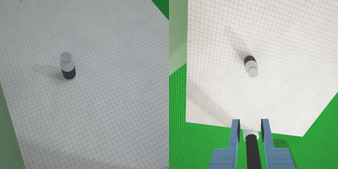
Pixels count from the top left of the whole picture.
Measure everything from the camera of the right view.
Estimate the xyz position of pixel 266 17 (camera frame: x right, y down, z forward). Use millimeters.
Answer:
(40, -216, 366)

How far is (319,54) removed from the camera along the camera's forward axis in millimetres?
452

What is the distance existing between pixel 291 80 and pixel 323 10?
10.13 inches

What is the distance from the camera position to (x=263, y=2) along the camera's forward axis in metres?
0.345

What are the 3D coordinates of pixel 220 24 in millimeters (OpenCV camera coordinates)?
(-108, -195, 356)

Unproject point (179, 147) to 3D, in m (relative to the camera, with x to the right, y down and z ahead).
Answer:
(-1.293, 1.089, 1.843)

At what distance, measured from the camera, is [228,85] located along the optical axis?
18.36 inches

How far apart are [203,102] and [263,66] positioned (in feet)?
1.030

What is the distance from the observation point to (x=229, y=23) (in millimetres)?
359

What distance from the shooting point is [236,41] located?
388 millimetres

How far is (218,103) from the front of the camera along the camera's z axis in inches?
19.90

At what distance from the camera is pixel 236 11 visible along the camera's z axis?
1.133ft

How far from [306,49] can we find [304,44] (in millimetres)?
22

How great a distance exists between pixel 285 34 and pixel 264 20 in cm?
8.9

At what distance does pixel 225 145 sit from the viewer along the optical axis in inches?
77.34

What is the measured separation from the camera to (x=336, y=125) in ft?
6.683
